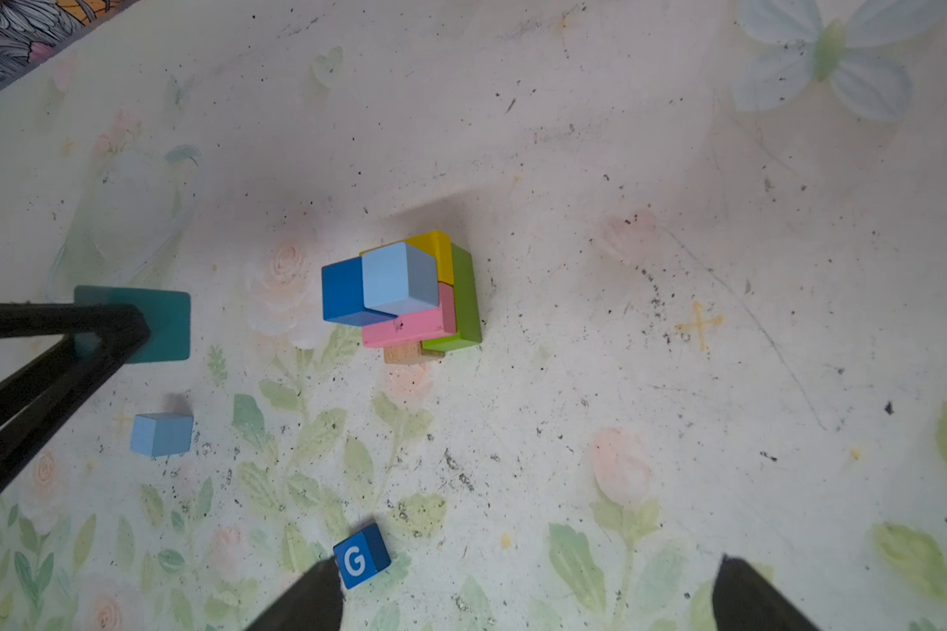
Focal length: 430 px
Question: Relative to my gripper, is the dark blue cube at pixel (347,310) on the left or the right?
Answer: Left

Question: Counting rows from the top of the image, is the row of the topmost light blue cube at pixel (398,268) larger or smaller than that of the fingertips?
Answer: Smaller

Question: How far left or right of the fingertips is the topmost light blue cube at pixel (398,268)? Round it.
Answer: 7 centimeters left

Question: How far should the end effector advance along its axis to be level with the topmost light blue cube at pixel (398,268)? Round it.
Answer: 16 centimeters

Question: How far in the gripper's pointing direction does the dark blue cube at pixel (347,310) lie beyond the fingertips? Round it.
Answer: 16 centimeters

